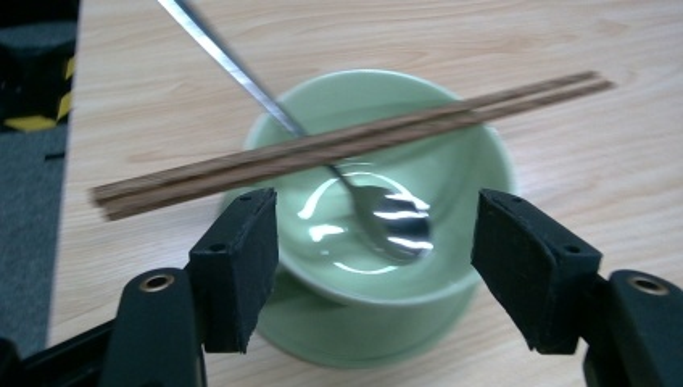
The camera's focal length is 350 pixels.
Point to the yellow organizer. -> Not in frame
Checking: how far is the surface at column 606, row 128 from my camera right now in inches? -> 11 inches
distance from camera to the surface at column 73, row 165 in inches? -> 9 inches
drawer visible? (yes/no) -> No
